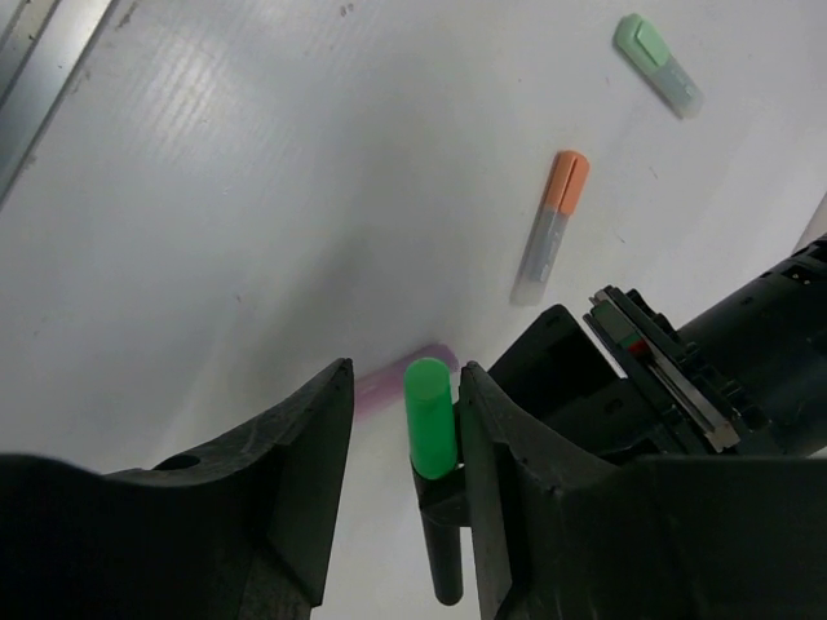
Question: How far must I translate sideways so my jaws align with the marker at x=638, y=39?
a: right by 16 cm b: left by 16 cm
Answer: a

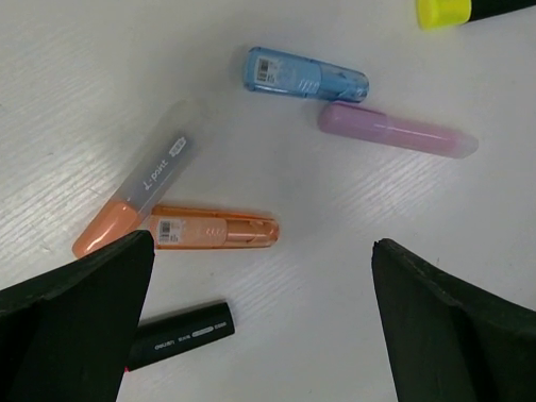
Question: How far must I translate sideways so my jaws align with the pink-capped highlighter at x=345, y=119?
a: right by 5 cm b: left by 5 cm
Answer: a

